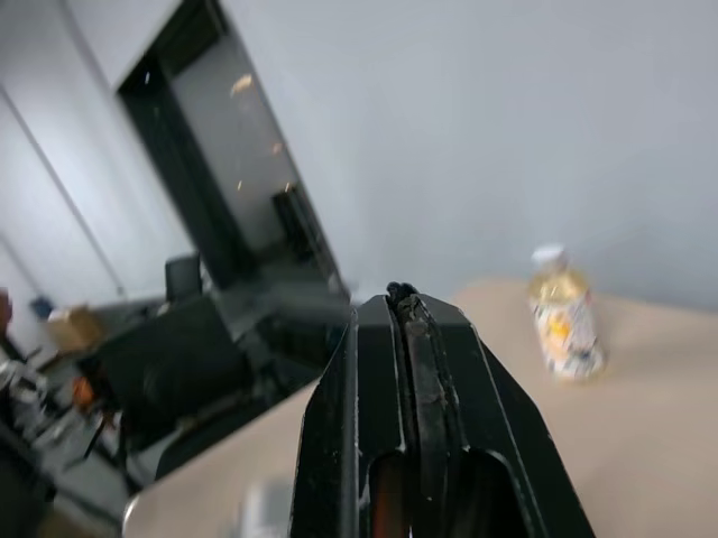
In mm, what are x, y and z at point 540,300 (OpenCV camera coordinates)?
(218, 35, 519)

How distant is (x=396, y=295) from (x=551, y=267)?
46.8 cm

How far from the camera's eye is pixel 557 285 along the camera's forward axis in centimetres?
50.4

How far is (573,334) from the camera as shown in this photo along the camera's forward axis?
505mm

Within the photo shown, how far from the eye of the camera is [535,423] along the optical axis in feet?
0.20

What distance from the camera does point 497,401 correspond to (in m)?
0.06

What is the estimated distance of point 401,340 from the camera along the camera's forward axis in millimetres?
75

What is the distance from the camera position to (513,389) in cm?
6.5

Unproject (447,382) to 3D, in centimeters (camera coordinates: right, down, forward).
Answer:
(1.4, 1.6, 6.5)

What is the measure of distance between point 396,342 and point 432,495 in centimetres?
2.3

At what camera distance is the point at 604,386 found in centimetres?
51.9

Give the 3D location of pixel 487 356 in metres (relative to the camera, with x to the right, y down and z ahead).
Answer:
(0.021, 0.014, 0.070)

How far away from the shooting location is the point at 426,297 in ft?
0.30

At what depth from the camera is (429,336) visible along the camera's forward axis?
0.07 metres
